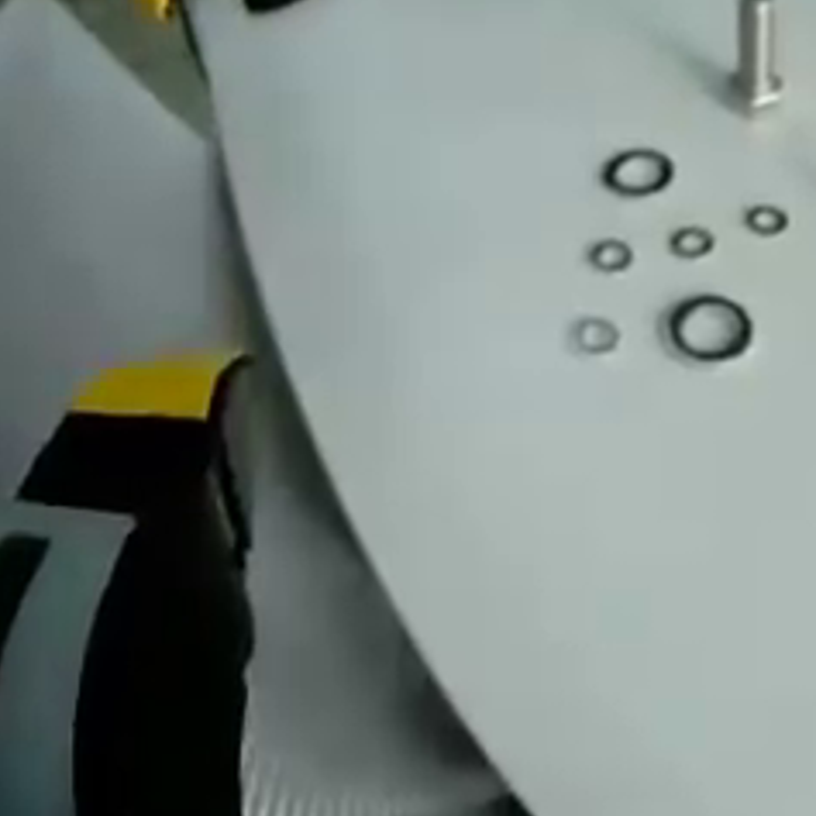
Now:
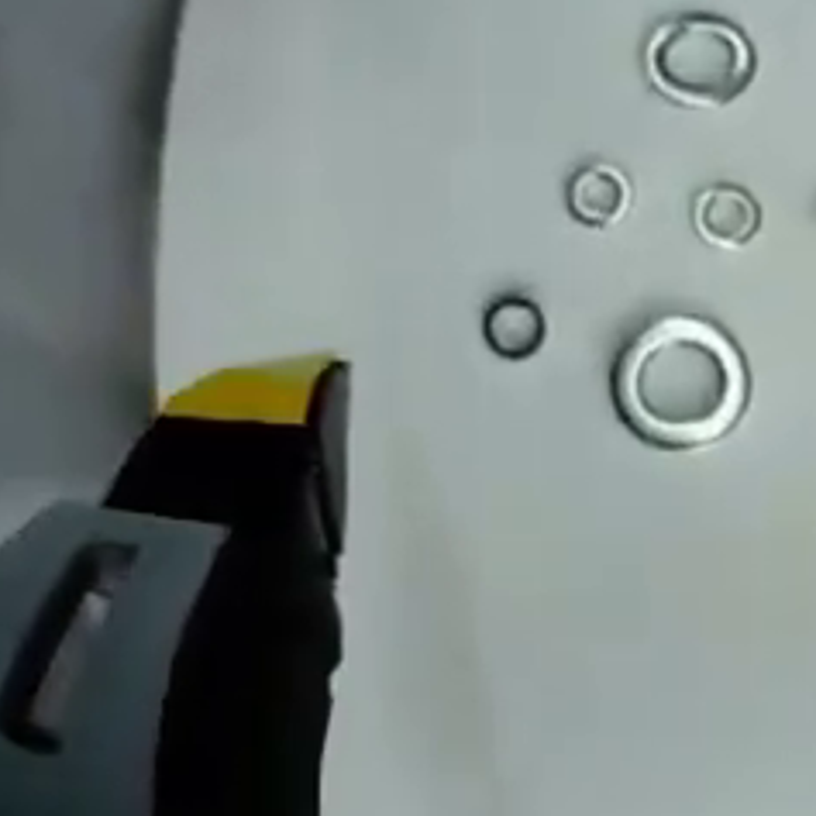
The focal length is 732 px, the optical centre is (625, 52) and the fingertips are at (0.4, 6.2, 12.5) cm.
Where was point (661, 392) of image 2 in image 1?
[700, 336]
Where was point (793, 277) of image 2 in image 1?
[747, 259]
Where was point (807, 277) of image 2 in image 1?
[755, 257]
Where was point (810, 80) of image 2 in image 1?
[708, 164]
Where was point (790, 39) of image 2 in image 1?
[685, 148]
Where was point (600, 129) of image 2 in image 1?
[594, 228]
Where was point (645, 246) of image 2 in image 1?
[652, 272]
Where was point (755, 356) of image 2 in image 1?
[747, 304]
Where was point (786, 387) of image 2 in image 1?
[775, 314]
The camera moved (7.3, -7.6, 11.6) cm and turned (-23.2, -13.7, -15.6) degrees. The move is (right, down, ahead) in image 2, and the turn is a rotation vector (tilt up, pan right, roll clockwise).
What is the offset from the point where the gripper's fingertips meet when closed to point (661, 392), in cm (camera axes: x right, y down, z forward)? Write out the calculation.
Same point in image 1: (700, 336)
Lens distortion: large, but it mostly cancels out here
Corrected for the turn = (700, 336) rotated by (23.2, 13.7, 15.6) degrees = (833, 67)
Parallax in y = 67 - 392 = -325 px
Pixels from centre = 67 - 52 = 15 px
Depth = (focal length * move down - pixels from centre * move ahead) / parallax = (732 * (-7.6) - 15 * 11.6) / (-325) = (-5563.2 - 174) / (-325) = -5737.2 / (-325) = 17.7 cm
Right of the camera ~ 0.9 cm
Down from the camera ~ 9.0 cm
From the fingertips = (right, down, depth) - fingertips = (0.9, 9.0, 17.7) - (0.4, 6.2, 12.5) = (0.5, 2.8, 5.2) cm
Is that point where the fingertips would close? no
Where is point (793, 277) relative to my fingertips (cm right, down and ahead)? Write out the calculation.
Same point in image 1: (747, 259)
Lens distortion: small
Corrected for the turn = (747, 259) rotated by (23.2, 13.7, 15.6) degrees = (907, 13)
Parallax in y = 13 - 277 = -264 px
Pixels from centre = 13 - 52 = -39 px
Depth = (focal length * move down - pixels from centre * move ahead) / parallax = (732 * (-7.6) - (-39) * 11.6) / (-264) = (-5563.2 - (-452.4)) / (-264) = -5110.8 / (-264) = 19.4 cm
Right of the camera ~ 4.7 cm
Down from the camera ~ 6.3 cm
From the fingertips = (right, down, depth) - fingertips = (4.7, 6.3, 19.4) - (0.4, 6.2, 12.5) = (4.3, 0.1, 6.9) cm
Is that point where the fingertips would close? no
